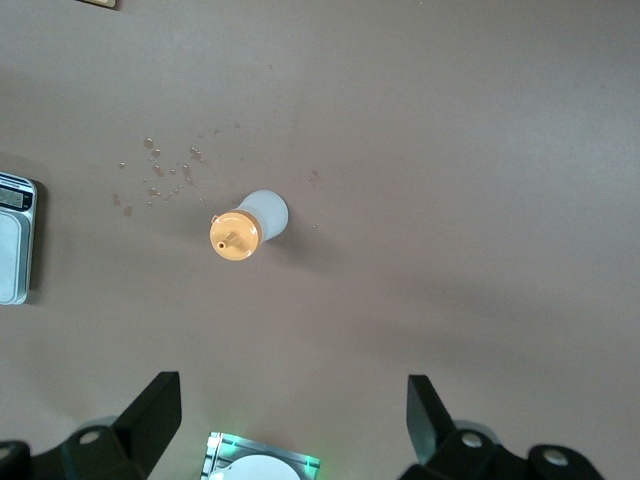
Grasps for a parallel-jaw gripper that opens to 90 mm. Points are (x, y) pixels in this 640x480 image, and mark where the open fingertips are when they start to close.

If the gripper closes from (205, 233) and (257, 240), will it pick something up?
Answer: Yes

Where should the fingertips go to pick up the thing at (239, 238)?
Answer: [[215, 213], [221, 262]]

